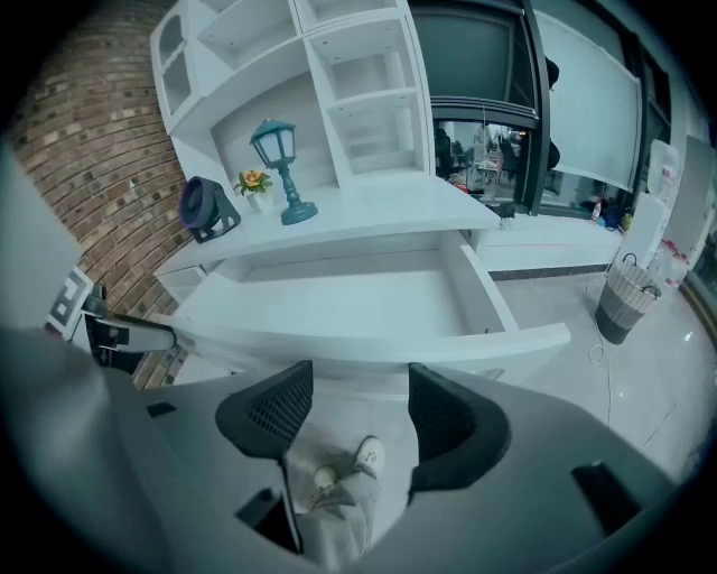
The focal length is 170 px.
Question: Please give distance of point x=346, y=415 from point x=281, y=418.
A. 38.9 cm
B. 78.1 cm
Answer: B

Question: distance camera point x=326, y=142
A. 65.2 cm
B. 35.1 cm
Answer: A

Question: What distance is there between point x=322, y=228 and point x=300, y=145?
A. 74.9 cm
B. 129.2 cm
Answer: A

Question: point x=322, y=228 further from lens than point x=281, y=418
A. Yes
B. No
Answer: A

Question: Point x=300, y=145 — depth?
A. 42.7 cm
B. 66.0 cm
C. 102.2 cm
Answer: B

Question: How far back from the lens is point x=410, y=164?
A. 12.4 cm
B. 59.7 cm
C. 130.9 cm
D. 27.2 cm
Answer: B

Question: Which is the more faraway one, point x=461, y=279 or point x=346, y=415?
A. point x=461, y=279
B. point x=346, y=415
Answer: B

Question: In the actual world, point x=326, y=142 is how far from point x=461, y=279?
A. 43.4 cm
B. 82.4 cm
C. 22.8 cm
D. 12.0 cm
Answer: B

